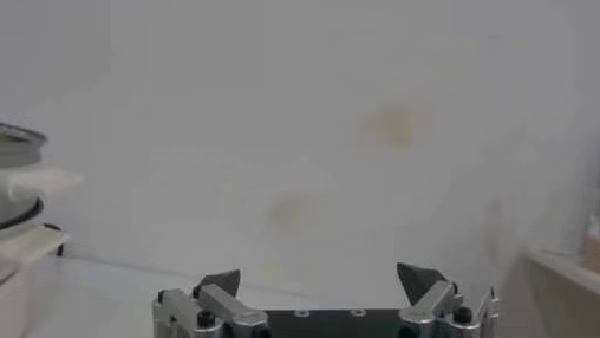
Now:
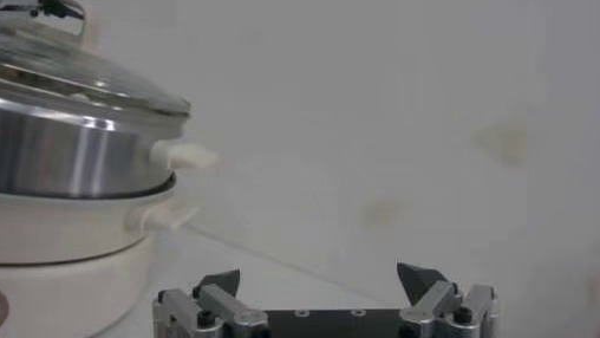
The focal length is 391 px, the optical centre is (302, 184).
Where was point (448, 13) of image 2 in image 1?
[317, 7]
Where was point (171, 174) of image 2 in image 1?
[36, 202]
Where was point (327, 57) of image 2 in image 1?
[208, 63]
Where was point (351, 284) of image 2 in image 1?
[271, 285]
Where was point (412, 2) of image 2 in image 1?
[282, 0]
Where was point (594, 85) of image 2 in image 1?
[459, 60]
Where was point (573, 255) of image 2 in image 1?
[470, 220]
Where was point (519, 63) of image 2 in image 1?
[390, 47]
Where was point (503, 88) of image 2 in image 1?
[380, 72]
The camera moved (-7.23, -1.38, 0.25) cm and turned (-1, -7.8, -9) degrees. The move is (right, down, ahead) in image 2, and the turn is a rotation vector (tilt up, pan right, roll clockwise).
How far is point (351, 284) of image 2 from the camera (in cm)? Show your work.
Same point in image 1: (271, 285)
Lens distortion: small
Without the rotation = (271, 285) rotated by (1, 7.8, 9) degrees = (309, 275)
Parallax in x = 309 - 351 = -42 px
Pixels from centre = 309 - 302 = 7 px
Depth = (focal length * move right - pixels from centre * move ahead) / parallax = (391 * (-7.23) - 7 * 0.25) / (-42) = (-2826.93 - 1.75) / (-42) = -2828.68 / (-42) = 67.3 cm
